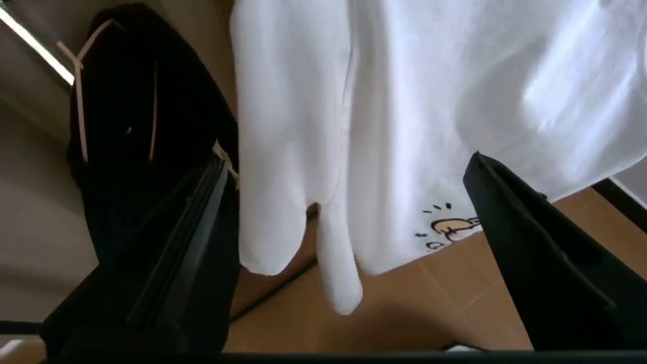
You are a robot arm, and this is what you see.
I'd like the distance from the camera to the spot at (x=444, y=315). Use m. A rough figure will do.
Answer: 1.22 meters
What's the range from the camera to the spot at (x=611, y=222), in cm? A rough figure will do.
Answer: 134 centimeters
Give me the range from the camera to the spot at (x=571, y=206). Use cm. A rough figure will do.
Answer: 138 centimeters
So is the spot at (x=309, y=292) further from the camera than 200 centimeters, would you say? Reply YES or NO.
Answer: NO
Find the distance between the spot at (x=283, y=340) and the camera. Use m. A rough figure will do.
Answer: 1.22 meters
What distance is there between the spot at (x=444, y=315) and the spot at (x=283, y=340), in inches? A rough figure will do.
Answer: 24 inches
